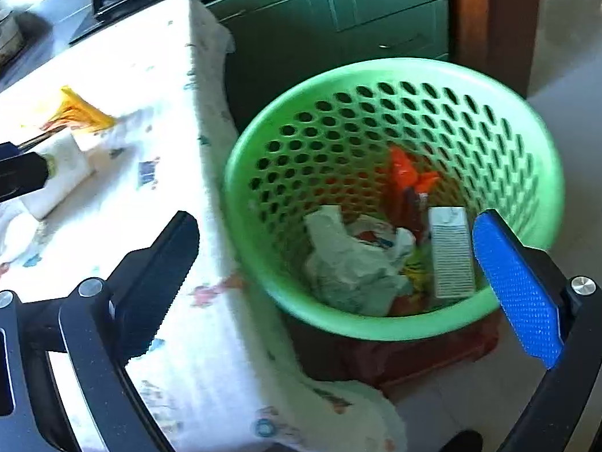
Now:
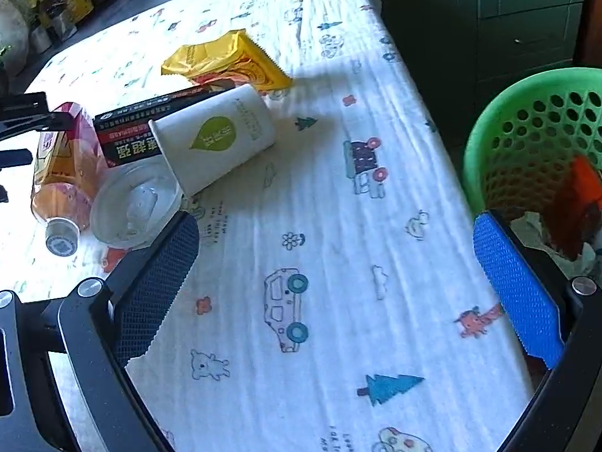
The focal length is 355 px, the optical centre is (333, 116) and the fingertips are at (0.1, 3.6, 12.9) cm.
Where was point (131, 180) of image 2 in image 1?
[9, 214]
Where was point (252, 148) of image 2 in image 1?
[75, 177]
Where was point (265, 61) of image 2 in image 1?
[87, 107]
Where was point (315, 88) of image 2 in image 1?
[130, 123]
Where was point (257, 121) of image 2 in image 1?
[72, 156]
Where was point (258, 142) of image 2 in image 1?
[77, 172]
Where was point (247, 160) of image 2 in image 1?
[75, 187]
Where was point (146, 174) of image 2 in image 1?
[18, 208]
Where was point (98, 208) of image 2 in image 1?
out of view
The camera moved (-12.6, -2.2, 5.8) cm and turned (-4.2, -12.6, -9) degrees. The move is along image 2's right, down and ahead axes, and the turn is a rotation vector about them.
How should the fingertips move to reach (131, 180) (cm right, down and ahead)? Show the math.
In image 1: (9, 214)
Lens distortion: too large to triangulate
Estimated depth: about 28.0 cm
Right of the camera: about -18.2 cm
Down from the camera: about 5.8 cm
Offset = (right, down, depth) - fingertips = (-18.2, 5.8, 28.0) - (0.1, 3.6, 12.9) = (-18.3, 2.2, 15.1) cm
Between the fingers? no
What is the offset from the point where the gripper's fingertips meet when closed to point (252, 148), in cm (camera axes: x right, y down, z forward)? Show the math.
In image 1: (75, 177)
Lens distortion: too large to triangulate
Estimated depth: about 25.5 cm
Right of the camera = (x - centre x) * depth / focal length = (252 - 333) * 25.5 / 355 = -5.8 cm
Down from the camera = (y - centre y) * depth / focal length = (148 - 116) * 25.5 / 355 = 2.3 cm
Offset = (right, down, depth) - fingertips = (-5.8, 2.3, 25.5) - (0.1, 3.6, 12.9) = (-5.9, -1.3, 12.6) cm
Between the fingers? no
